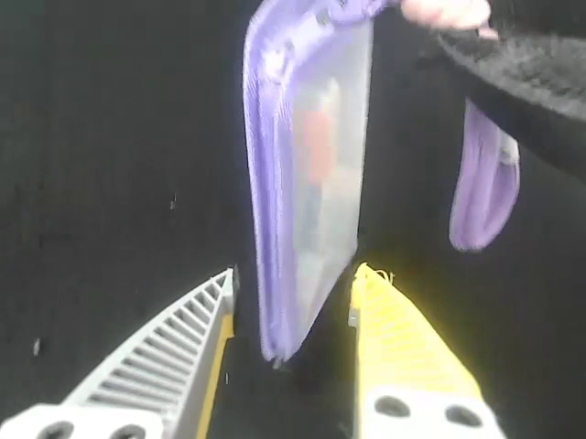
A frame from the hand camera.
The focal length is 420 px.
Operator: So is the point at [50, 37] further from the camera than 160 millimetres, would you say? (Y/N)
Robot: Y
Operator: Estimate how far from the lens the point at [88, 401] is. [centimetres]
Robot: 7.6
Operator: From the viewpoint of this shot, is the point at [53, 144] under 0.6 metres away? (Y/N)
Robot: Y
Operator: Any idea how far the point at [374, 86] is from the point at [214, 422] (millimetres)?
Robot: 337
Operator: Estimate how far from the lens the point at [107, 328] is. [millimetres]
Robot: 307
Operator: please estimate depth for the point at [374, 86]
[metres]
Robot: 0.426
